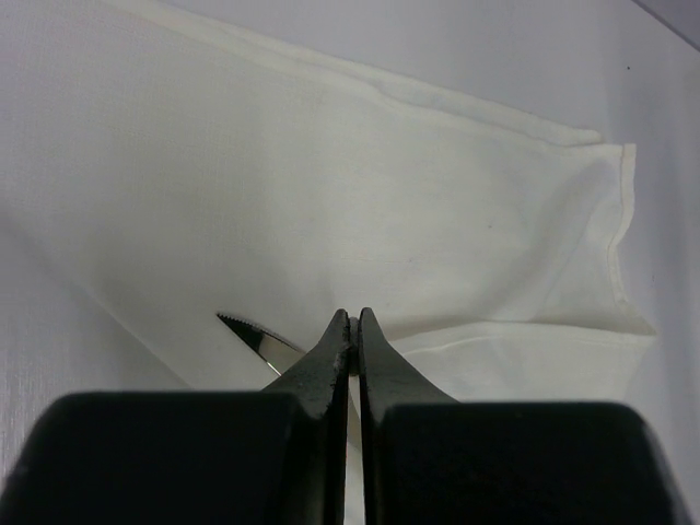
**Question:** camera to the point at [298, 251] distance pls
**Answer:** Around 18.6 cm.

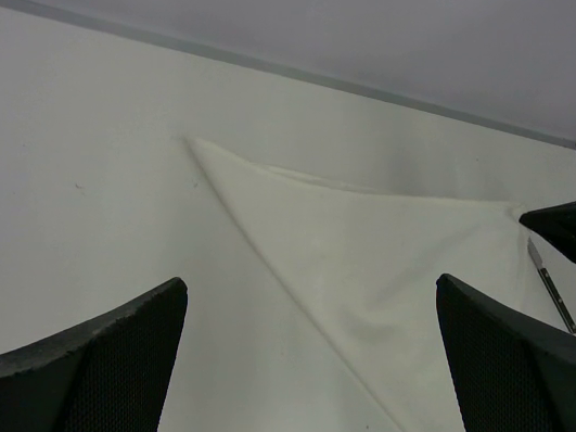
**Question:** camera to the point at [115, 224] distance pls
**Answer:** Around 49.1 cm.

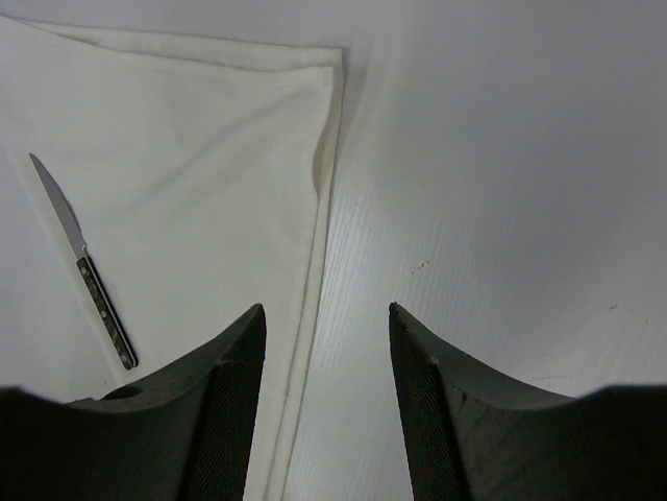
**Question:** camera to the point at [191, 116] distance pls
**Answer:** Around 31.5 cm.

